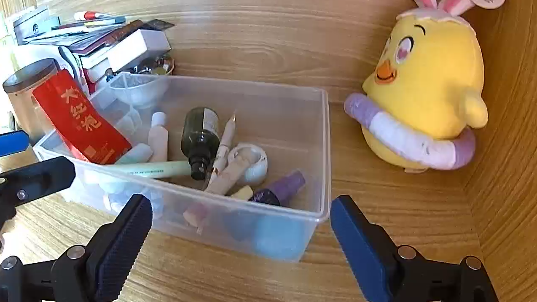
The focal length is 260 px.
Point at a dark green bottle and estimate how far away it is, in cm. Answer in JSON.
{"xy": [200, 134], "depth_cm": 25.4}
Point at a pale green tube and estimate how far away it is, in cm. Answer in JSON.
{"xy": [156, 168], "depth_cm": 23.8}
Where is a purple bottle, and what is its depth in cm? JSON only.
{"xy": [283, 189], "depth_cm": 22.1}
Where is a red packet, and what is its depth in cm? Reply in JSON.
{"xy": [80, 121], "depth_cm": 23.8}
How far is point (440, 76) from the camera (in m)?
0.17
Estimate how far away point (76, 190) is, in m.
0.22
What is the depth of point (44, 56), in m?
0.29
